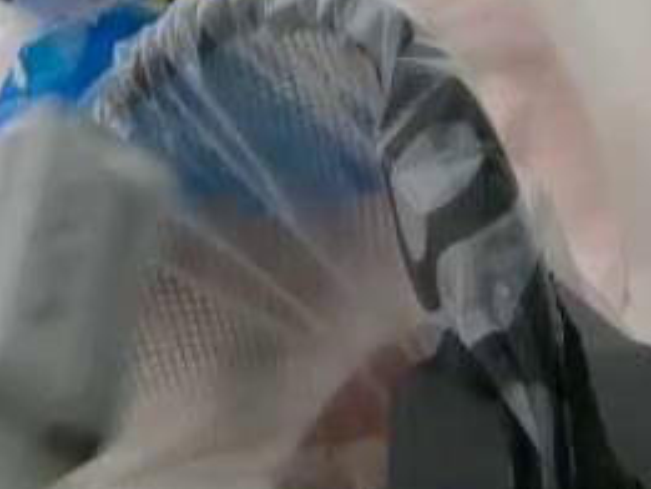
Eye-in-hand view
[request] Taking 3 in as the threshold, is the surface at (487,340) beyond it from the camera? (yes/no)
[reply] yes
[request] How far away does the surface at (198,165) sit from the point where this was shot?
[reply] about 164 mm
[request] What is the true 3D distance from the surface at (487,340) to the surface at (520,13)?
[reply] about 233 mm
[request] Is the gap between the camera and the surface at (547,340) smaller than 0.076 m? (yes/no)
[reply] no
